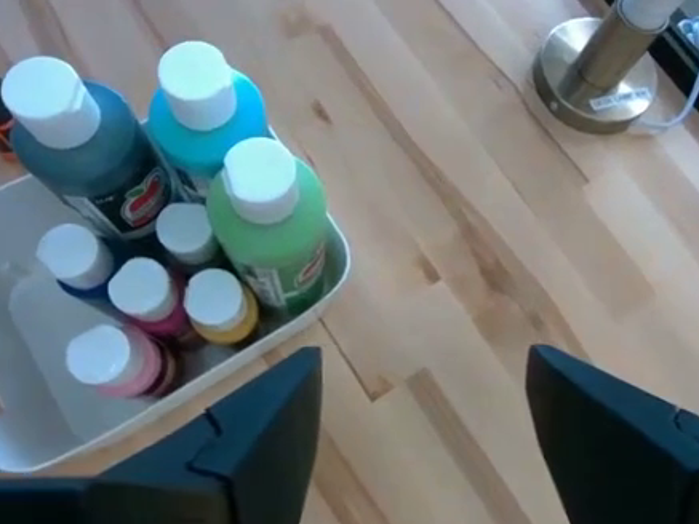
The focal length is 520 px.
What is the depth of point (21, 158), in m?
0.211
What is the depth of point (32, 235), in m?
0.305
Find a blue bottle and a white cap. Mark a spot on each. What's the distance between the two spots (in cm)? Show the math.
Blue bottle: at (207, 109), depth ≈ 20.4 cm
White cap: at (47, 98), depth ≈ 19.0 cm
Offset across the image ≈ 5.4 cm
Depth offset = 20.4 - 19.0 = 1.4 cm
Distance = sqrt(offset across the image^2 + depth offset^2) = sqrt(5.4^2 + 1.4^2) = 5.6 cm
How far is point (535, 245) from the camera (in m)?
0.382
